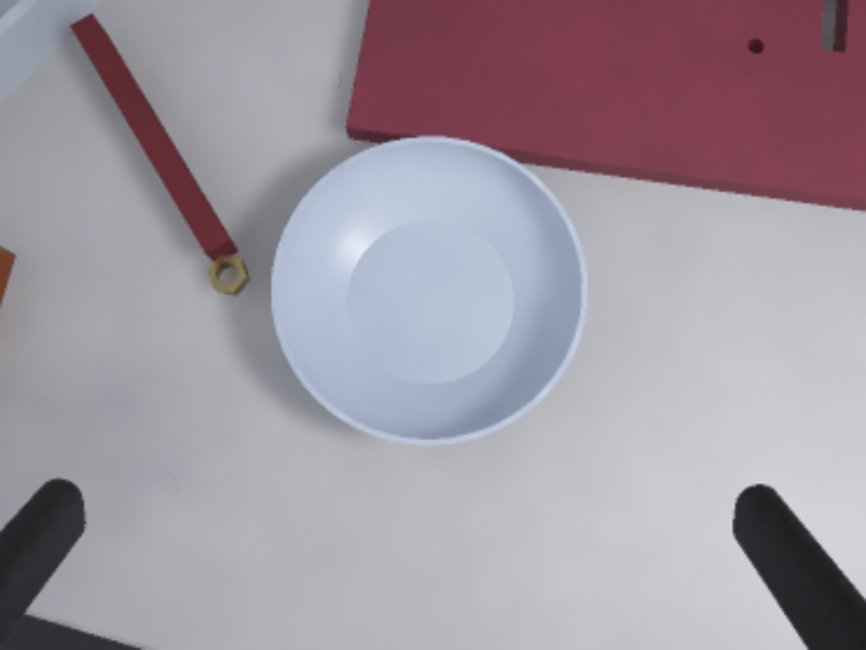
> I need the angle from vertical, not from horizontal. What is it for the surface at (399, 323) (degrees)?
90 deg
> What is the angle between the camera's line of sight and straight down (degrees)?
11 deg
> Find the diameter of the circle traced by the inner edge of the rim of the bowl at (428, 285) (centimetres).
10.3 cm
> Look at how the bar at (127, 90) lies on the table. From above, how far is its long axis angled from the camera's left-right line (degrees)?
58 deg
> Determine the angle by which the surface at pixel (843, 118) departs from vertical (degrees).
90 deg
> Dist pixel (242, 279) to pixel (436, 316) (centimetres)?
7.2 cm
